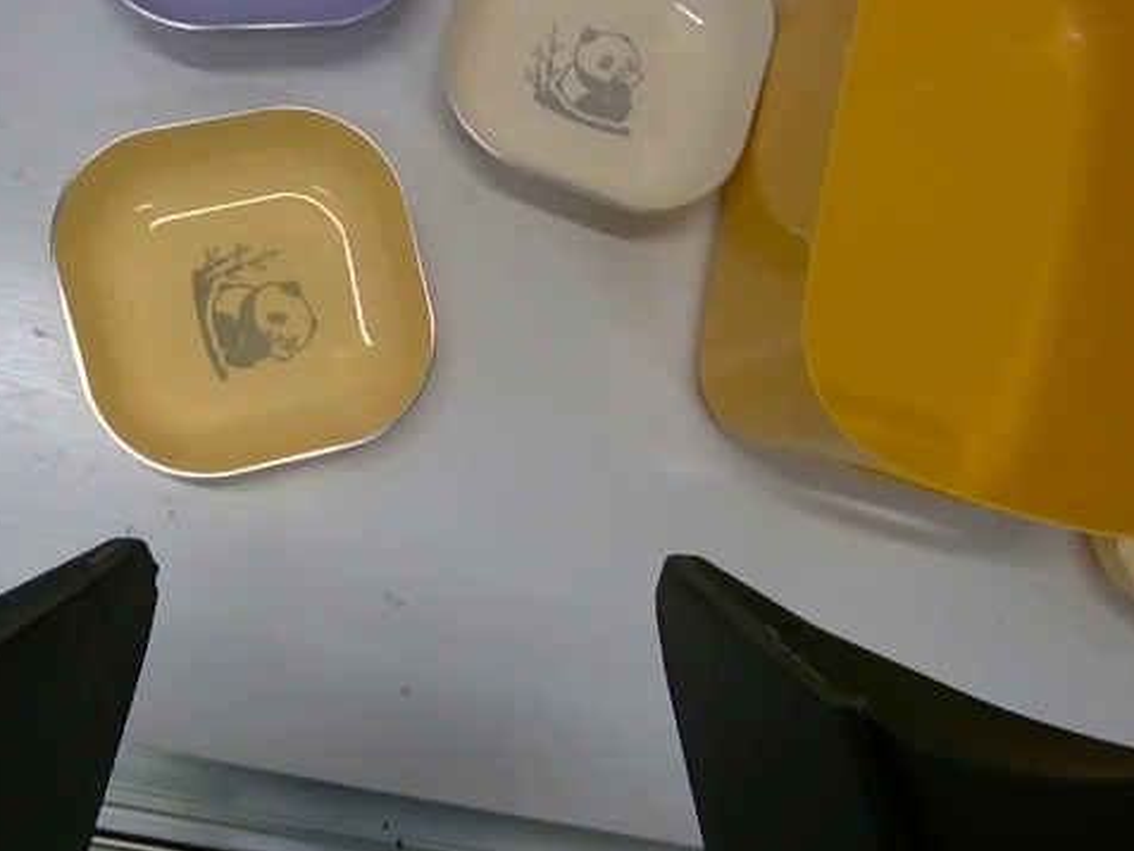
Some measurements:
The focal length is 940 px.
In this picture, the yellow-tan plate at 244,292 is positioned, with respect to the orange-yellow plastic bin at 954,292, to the left.
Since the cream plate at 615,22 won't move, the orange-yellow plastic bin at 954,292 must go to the left in the image to meet it.
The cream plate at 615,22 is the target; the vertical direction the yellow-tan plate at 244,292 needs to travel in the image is up.
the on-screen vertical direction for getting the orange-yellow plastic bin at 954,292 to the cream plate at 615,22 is up
